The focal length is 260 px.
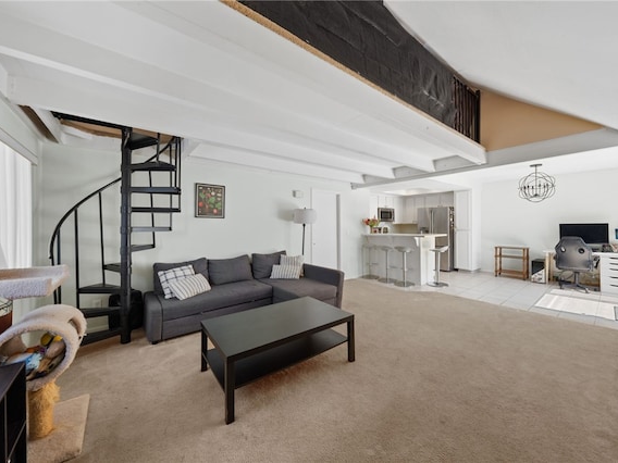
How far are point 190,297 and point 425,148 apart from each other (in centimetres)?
359

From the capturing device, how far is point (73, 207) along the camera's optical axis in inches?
122

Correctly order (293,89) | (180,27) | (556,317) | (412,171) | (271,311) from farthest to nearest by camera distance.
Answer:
(412,171) → (556,317) → (271,311) → (293,89) → (180,27)

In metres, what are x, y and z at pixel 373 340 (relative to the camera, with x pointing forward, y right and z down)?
(2.81, 0.72, 1.20)

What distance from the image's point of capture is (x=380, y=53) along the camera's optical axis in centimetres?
183

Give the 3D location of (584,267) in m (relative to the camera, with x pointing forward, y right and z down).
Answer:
(4.46, 5.10, 0.67)

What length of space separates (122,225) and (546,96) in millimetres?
4500

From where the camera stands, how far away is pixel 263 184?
478 centimetres

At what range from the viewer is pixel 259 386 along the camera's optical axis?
2103 millimetres

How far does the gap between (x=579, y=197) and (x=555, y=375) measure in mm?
5140

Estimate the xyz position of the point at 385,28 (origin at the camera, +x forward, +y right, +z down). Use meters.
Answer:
(1.87, 0.57, -1.50)

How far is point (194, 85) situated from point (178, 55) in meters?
0.49

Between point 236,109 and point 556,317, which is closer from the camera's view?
point 236,109

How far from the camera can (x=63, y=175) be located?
3.24 meters

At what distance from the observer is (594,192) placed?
4.92 metres

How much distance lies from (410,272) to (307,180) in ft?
9.75

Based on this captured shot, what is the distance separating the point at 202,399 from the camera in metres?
1.97

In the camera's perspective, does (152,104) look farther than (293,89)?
Yes

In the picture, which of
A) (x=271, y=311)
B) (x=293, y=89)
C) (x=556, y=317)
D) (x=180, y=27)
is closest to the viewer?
(x=180, y=27)

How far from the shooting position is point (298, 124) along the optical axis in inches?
101

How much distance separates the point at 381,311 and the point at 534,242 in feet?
15.7

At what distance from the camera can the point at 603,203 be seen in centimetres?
483

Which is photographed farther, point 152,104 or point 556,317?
point 556,317
